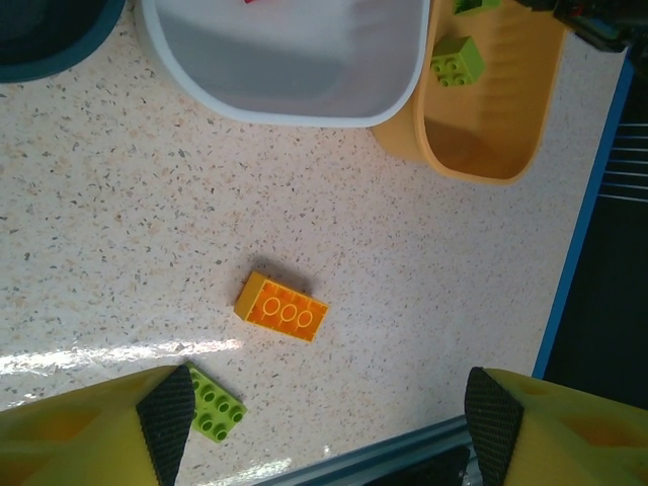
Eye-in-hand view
**In a 180-degree rotated copy of this photo, is the gripper to the left of the green lego near x=458, y=63?
A. no
B. yes**
A. no

**Want the green lego near x=458, y=63 farther from the image centre? Push it from which side, left or right?
A. left
B. right**
A. left

